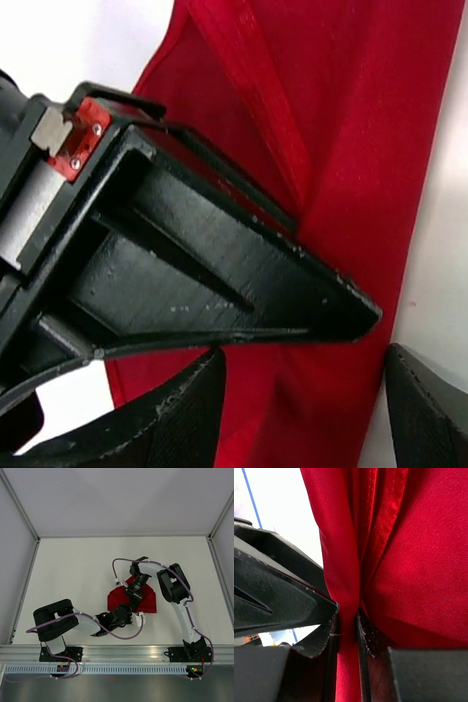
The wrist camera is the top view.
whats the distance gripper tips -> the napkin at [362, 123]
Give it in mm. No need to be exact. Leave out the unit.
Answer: 72
